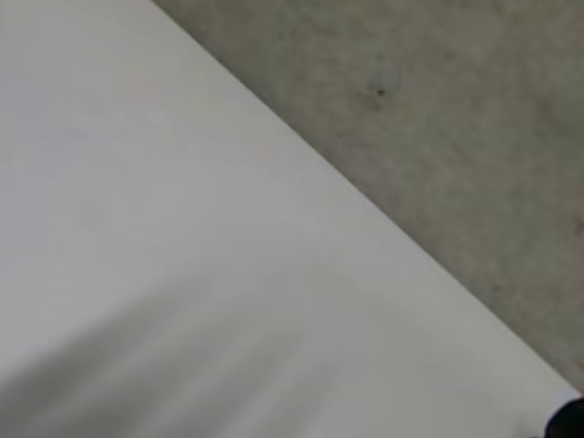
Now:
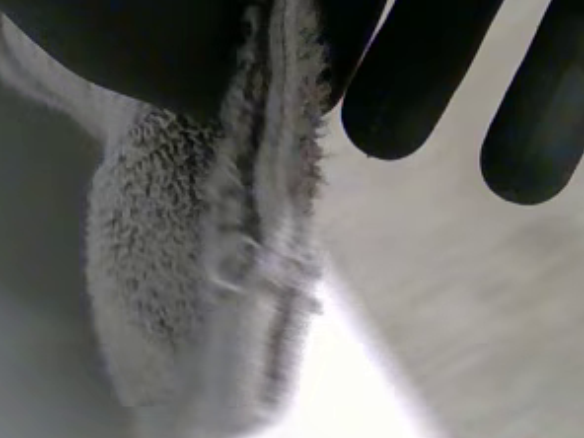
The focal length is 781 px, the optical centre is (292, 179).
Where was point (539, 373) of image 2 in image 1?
out of view
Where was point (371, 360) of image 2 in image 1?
[486, 321]
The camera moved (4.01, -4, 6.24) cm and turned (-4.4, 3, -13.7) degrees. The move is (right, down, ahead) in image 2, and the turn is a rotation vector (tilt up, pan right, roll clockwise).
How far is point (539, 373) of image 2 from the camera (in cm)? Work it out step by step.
Same point in image 1: out of view, so can't triangulate
Depth by eye ≈ 58.5 cm
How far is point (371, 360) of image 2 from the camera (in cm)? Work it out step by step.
Same point in image 1: (486, 321)
Lens distortion: small
Without the rotation = (486, 321) rotated by (4.4, -3, 13.7) degrees = (410, 295)
Shift in y = 295 - 360 = -65 px
Pixels from centre = 295 - 179 = 116 px
Depth = (focal length * move down - pixels from centre * move ahead) / shift = (781 * (-4) - 116 * 6.24) / (-65) = (-3124 - 723.84) / (-65) = -3847.84 / (-65) = 59.2 cm
